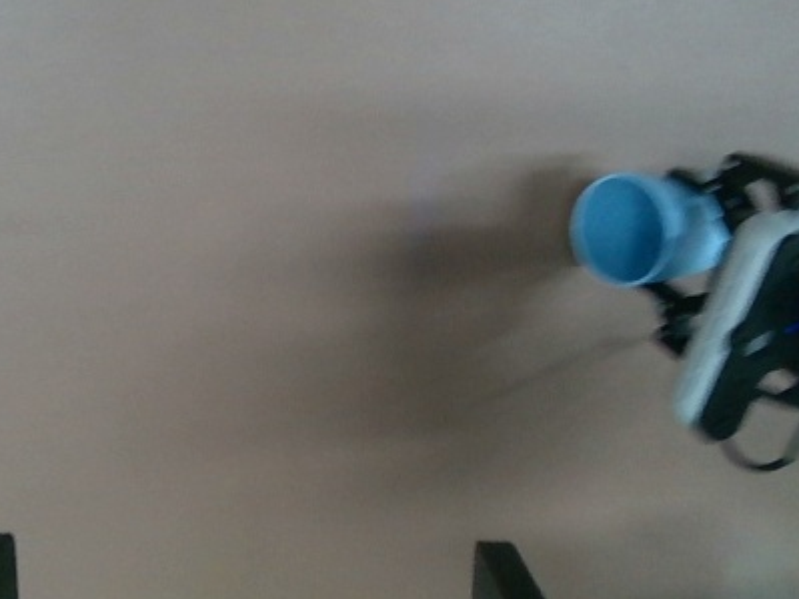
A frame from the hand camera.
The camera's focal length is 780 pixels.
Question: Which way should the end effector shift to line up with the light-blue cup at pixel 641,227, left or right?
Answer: right

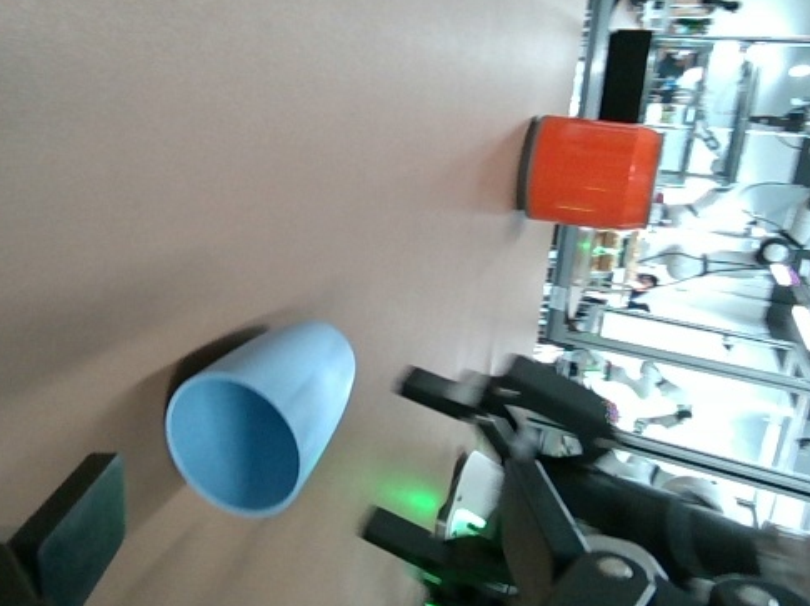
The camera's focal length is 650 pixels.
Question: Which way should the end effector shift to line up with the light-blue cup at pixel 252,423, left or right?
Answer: left

